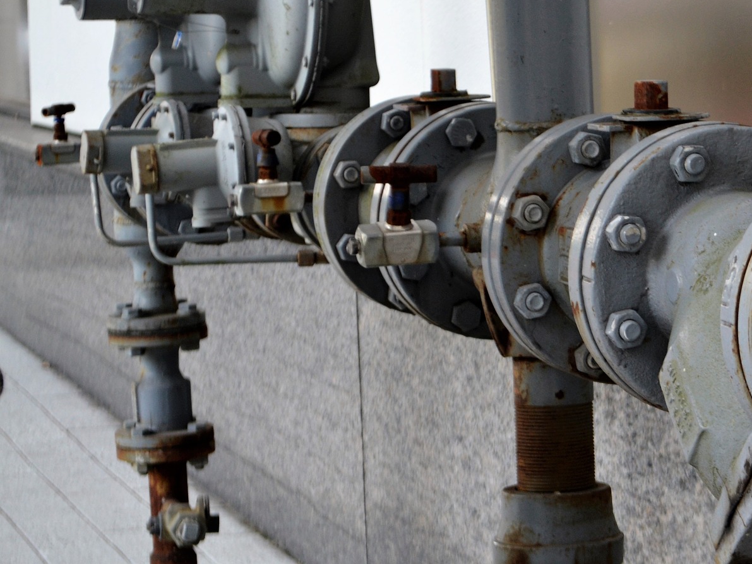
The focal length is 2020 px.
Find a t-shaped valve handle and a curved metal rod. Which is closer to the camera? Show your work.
T-shaped valve handle: pixel (399, 187), depth ≈ 167.8 cm
Curved metal rod: pixel (200, 261), depth ≈ 254.8 cm
Comparison: 167.8 < 254.8
Answer: t-shaped valve handle
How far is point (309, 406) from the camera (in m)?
3.29
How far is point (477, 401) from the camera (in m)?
2.63
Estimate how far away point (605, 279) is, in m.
1.47
